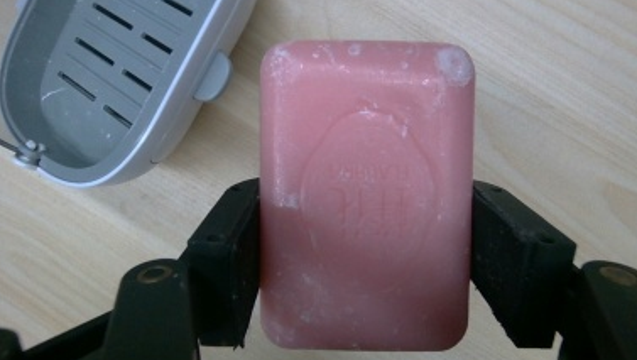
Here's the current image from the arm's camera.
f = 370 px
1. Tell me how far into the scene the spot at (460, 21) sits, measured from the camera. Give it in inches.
6.7in.
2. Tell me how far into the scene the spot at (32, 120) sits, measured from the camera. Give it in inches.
6.1in.
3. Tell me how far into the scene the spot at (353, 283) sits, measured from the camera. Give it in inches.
3.3in.
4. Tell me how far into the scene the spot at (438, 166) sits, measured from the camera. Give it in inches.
3.2in.
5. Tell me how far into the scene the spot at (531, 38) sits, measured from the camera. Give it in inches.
6.6in.
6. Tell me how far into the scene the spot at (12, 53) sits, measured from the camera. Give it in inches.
6.0in.
